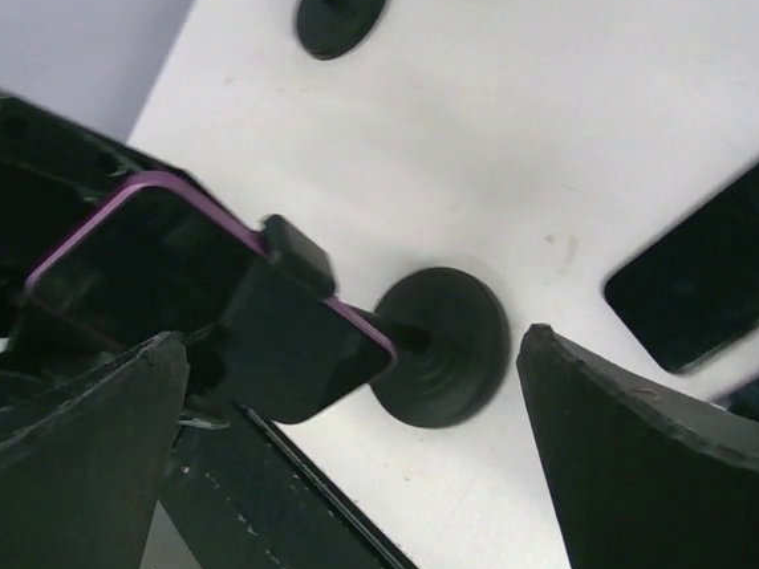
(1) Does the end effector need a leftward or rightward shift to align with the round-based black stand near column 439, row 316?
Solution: right
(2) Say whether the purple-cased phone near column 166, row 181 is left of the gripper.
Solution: yes
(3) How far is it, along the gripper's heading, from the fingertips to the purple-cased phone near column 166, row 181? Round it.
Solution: about 6 centimeters
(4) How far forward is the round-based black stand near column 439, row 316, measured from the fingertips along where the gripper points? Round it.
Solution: about 15 centimeters
